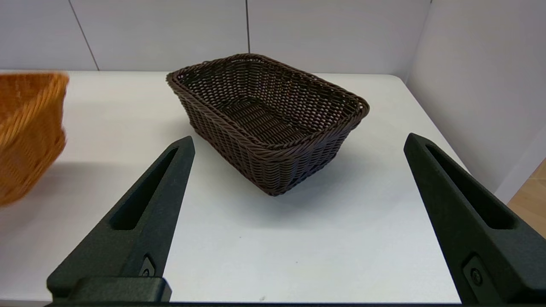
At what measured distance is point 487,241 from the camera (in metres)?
0.072

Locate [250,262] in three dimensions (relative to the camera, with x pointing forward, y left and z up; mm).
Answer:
(299, 25, -117)

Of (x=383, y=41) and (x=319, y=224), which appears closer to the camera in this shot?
(x=319, y=224)

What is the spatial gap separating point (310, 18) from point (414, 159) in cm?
60.1

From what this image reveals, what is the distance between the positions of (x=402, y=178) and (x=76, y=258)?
403mm

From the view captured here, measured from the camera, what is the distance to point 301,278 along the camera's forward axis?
284 millimetres

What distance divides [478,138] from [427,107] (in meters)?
0.170

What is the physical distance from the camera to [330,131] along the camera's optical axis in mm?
326

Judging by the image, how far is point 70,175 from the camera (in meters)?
0.415

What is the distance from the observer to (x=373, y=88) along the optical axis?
0.634 m

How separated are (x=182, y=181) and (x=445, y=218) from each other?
0.095m

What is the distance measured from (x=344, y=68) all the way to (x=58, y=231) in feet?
2.144

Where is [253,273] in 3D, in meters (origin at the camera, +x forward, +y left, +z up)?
(0.290, 0.021, -0.125)

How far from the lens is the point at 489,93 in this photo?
427 millimetres

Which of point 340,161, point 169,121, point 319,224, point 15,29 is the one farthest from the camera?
point 15,29

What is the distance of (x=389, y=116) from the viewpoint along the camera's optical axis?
1.747ft

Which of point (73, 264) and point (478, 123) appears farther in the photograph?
point (478, 123)

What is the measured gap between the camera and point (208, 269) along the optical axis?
0.294m

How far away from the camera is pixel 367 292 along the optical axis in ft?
0.887

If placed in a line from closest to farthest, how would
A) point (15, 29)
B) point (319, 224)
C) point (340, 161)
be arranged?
point (319, 224), point (340, 161), point (15, 29)

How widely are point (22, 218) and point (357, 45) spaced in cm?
69.9

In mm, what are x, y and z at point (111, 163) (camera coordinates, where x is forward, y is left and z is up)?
(435, 258, -15)
